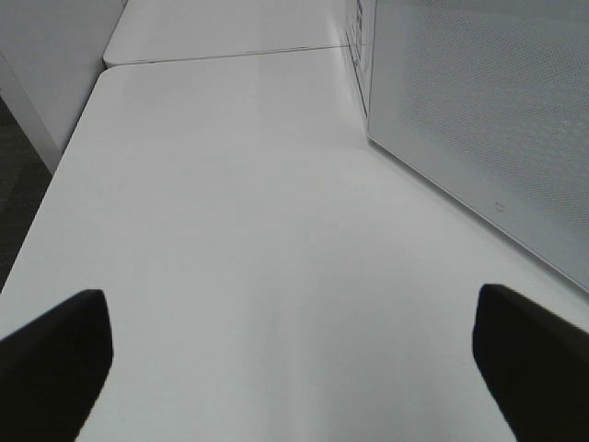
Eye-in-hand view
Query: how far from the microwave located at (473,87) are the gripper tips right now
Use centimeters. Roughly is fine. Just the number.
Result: 31
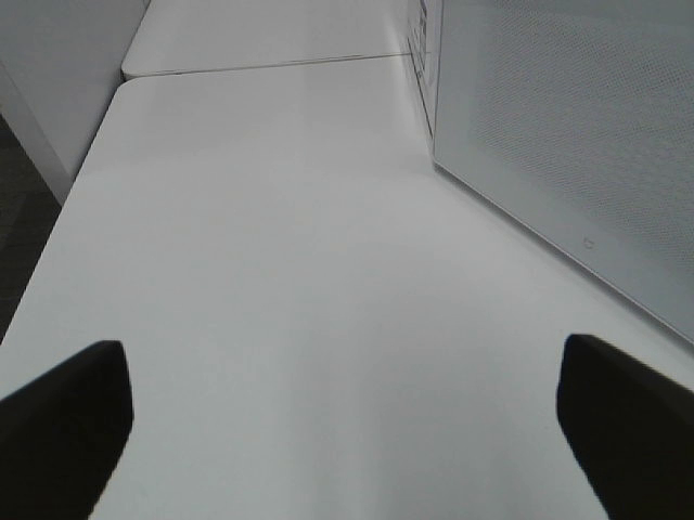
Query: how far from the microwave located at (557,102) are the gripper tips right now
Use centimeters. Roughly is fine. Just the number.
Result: 31
